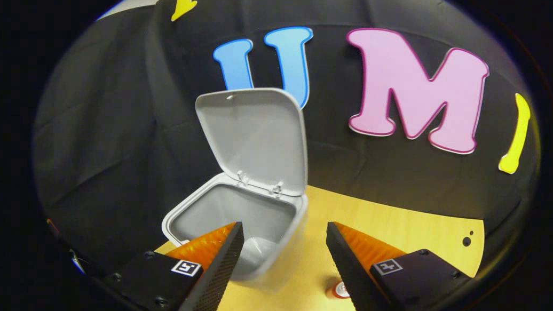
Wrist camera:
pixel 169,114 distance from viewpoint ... 68.0 cm
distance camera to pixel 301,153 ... 22.8 cm
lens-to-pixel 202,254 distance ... 8.4 cm
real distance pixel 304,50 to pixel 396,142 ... 35.8 cm
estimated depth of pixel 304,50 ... 35.2 cm
